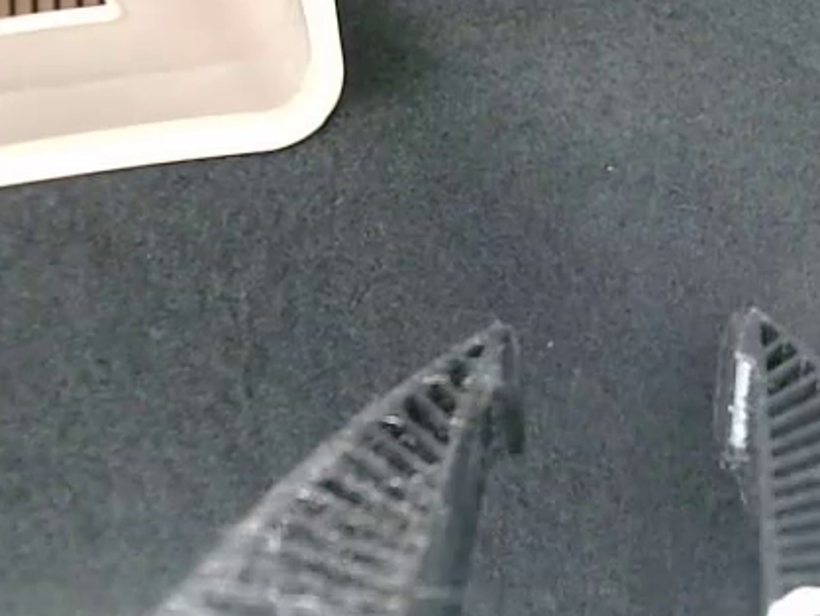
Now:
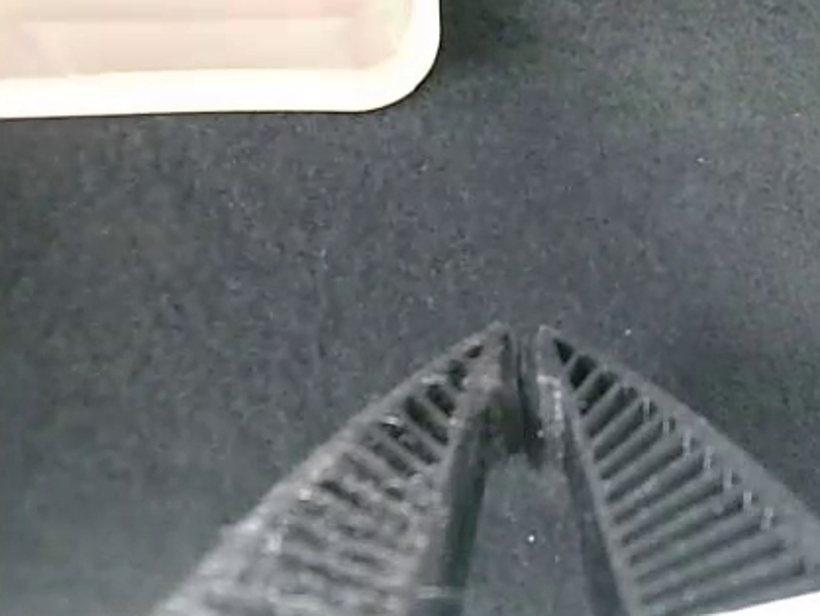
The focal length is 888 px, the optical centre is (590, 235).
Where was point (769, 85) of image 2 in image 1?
[672, 89]
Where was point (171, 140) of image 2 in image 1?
[85, 198]
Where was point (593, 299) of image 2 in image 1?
[514, 314]
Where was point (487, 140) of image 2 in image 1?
[398, 168]
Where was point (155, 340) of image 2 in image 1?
[82, 396]
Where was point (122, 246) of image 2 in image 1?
[43, 306]
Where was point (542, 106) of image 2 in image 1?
[450, 131]
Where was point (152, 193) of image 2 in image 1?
[68, 251]
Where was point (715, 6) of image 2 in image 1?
[613, 18]
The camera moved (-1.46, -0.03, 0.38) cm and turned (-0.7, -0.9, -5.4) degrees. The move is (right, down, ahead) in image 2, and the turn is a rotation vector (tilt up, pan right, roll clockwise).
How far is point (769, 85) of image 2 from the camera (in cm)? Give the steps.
Same point in image 1: (672, 89)
Lens distortion: small
With the camera's turn undone = (672, 89) rotated by (0.7, 0.9, 5.4) degrees = (700, 87)
Parallax in x = 700 - 769 = -69 px
Pixels from centre = 700 - 590 = 110 px
Depth = (focal length * move right - pixels from centre * move ahead) / parallax = (888 * (-1.46) - 110 * 0.38) / (-69) = (-1296.48 - 41.8) / (-69) = -1338.28 / (-69) = 19.4 cm
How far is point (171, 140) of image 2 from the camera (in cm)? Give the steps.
Same point in image 1: (85, 198)
Lens distortion: small
With the camera's turn undone = (85, 198) rotated by (0.7, 0.9, 5.4) degrees = (109, 141)
Parallax in x = 109 - 171 = -62 px
Pixels from centre = 109 - 590 = -481 px
Depth = (focal length * move right - pixels from centre * move ahead) / parallax = (888 * (-1.46) - (-481) * 0.38) / (-62) = (-1296.48 - (-182.78)) / (-62) = -1113.7 / (-62) = 18.0 cm
